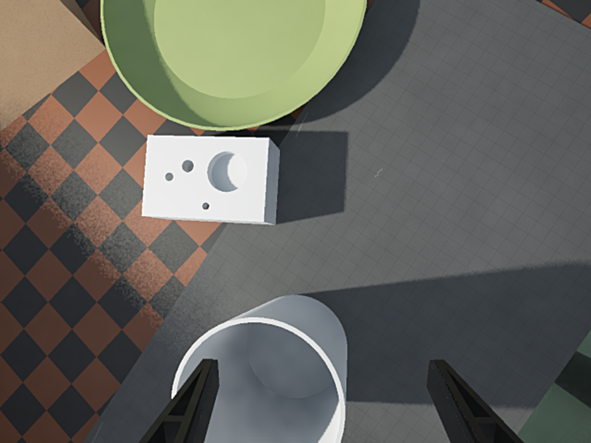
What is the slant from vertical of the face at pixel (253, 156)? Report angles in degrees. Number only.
90
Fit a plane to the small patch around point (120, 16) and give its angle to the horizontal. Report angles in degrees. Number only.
40
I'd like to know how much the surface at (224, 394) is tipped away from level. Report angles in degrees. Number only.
89
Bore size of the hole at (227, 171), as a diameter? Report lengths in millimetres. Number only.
32
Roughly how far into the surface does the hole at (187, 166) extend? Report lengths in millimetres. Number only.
13
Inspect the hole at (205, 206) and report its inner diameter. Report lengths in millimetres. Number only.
6
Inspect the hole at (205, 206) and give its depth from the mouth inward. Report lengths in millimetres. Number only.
10
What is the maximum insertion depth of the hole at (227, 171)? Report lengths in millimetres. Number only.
11
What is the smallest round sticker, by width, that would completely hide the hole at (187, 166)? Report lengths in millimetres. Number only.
10
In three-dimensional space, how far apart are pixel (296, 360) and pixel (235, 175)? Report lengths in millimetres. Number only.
161
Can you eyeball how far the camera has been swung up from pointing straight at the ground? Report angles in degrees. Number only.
9
